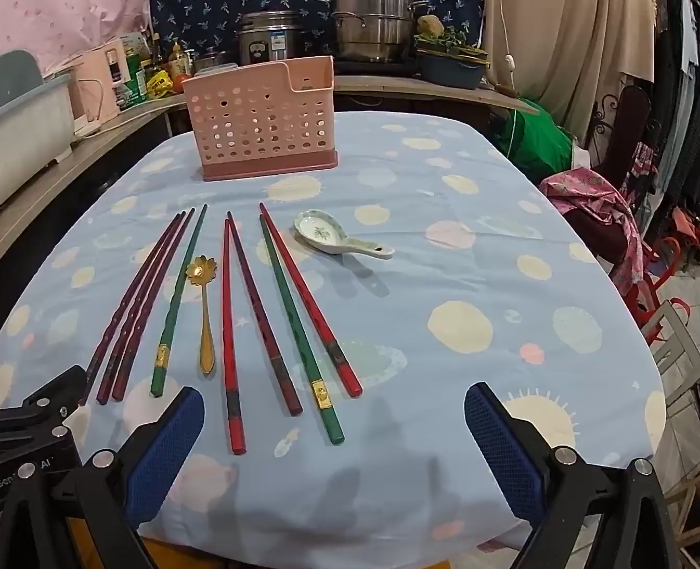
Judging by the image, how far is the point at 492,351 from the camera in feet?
0.66

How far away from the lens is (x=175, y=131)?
0.83m

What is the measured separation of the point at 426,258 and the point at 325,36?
134.8cm

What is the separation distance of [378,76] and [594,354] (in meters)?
1.02

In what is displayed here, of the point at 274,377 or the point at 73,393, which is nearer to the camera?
the point at 73,393

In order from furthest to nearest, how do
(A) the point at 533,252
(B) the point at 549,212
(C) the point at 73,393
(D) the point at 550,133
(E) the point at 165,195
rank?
(D) the point at 550,133, (E) the point at 165,195, (B) the point at 549,212, (A) the point at 533,252, (C) the point at 73,393

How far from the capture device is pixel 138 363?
194 millimetres

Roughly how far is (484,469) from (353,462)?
2.90 inches

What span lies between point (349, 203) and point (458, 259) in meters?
0.13

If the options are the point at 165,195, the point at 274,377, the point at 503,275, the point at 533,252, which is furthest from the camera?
the point at 165,195

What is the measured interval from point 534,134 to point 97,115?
4.478 ft

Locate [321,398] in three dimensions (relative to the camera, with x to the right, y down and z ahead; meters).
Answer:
(-0.016, 0.065, 0.176)

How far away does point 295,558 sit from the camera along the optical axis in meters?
0.12

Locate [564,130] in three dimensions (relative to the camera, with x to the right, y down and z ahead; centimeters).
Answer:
(93.2, -67.3, 105.1)

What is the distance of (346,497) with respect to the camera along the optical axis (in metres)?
0.14

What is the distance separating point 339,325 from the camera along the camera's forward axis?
0.22 metres

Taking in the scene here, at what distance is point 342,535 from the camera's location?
0.12 m

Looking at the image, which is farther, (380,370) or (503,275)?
(503,275)

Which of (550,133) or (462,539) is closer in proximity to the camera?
(462,539)

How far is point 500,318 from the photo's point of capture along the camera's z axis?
221 millimetres

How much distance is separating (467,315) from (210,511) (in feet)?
0.69

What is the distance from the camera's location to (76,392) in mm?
114

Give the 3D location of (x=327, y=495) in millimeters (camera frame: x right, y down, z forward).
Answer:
(-11, 108, 139)
